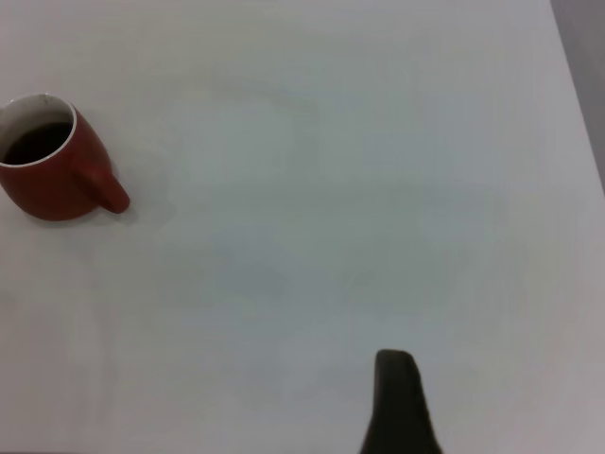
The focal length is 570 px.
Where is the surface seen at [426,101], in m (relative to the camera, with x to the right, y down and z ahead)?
(0.142, -0.143, 0.633)

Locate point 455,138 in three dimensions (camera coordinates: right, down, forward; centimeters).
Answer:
(16.6, -9.8, 60.7)

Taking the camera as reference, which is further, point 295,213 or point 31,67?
point 31,67

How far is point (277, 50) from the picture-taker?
672 mm

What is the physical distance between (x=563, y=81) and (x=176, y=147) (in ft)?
1.422

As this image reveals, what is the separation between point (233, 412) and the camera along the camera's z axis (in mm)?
468

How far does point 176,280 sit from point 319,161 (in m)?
0.190

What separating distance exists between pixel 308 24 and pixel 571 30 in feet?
1.134

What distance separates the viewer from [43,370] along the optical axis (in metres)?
0.485

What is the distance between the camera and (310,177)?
58.3 centimetres

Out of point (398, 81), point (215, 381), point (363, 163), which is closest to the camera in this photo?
point (215, 381)

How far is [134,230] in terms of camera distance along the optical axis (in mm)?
552

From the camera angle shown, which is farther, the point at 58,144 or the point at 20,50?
the point at 20,50

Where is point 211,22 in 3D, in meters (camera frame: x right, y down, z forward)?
(-0.103, -0.252, 0.695)

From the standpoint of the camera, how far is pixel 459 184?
1.898ft

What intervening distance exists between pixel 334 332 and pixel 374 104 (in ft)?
0.877

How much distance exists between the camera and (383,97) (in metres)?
0.636

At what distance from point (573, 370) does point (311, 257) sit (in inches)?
9.51

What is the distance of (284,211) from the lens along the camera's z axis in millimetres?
562

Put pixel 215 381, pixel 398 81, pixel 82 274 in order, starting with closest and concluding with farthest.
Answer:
pixel 215 381 → pixel 82 274 → pixel 398 81

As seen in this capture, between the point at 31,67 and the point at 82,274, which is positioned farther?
the point at 31,67

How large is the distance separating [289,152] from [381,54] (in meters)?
0.176

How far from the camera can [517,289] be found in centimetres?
52.1
